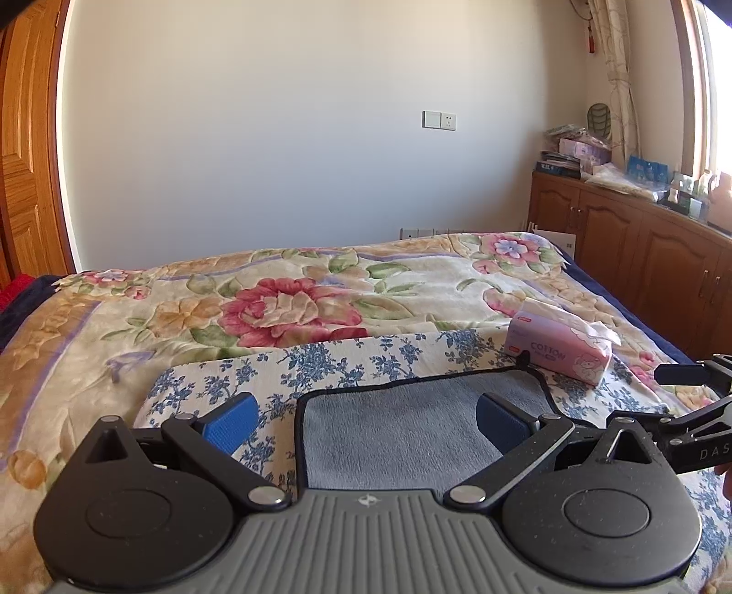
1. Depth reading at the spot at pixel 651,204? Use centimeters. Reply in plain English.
It's 90.0 cm away.
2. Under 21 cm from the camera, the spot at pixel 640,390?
No.
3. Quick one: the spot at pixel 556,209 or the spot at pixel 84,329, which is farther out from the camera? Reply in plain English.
The spot at pixel 556,209 lies farther out.
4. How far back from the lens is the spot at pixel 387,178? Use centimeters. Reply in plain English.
Roughly 149.5 cm.
